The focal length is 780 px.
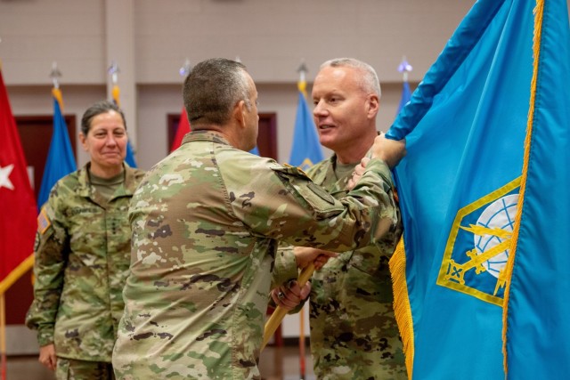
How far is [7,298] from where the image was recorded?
770cm

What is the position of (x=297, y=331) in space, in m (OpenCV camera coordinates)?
(0.13, 1.43, 7.83)

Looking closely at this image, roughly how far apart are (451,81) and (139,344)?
117 cm

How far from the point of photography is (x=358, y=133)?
276cm

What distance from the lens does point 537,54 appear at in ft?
6.58

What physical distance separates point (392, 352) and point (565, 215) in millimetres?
892

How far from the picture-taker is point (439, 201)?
226cm

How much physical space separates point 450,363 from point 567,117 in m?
0.73

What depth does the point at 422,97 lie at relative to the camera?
2.30 m

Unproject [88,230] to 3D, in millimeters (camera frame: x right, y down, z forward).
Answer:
(-913, 190, 3609)

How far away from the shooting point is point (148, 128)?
793 centimetres

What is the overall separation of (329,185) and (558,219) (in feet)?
3.36

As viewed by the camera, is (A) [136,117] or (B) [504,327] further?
(A) [136,117]

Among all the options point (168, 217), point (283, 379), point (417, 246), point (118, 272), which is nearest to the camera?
point (168, 217)

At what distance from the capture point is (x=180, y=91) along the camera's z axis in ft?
26.1

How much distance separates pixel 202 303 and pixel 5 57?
6525 millimetres

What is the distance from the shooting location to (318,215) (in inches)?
77.0

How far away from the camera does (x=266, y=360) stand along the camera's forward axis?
23.5ft

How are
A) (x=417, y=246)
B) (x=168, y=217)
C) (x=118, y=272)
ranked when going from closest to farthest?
(x=168, y=217)
(x=417, y=246)
(x=118, y=272)

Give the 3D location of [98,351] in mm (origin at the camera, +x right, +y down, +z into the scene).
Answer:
(-850, 738, 3535)

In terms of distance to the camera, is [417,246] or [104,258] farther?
[104,258]

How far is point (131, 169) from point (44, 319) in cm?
83

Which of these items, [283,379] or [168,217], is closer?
[168,217]
